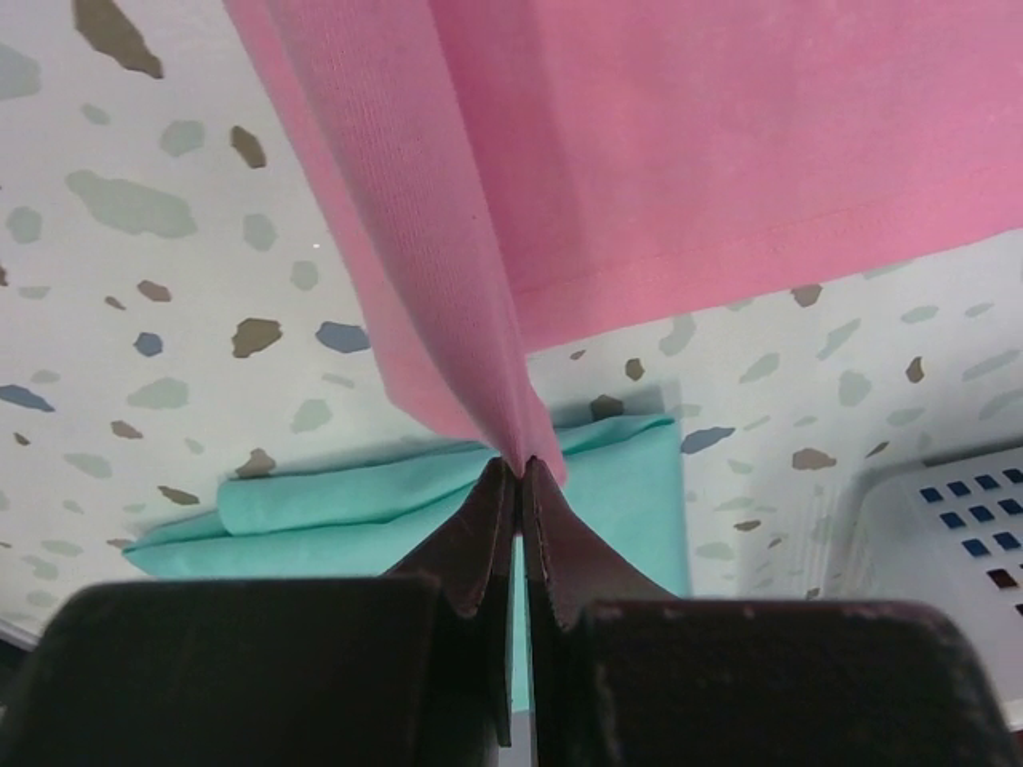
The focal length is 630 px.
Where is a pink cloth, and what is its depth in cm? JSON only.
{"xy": [563, 168], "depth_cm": 15.7}
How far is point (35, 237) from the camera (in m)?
0.157
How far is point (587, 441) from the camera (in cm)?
21.4
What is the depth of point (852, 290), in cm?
19.6
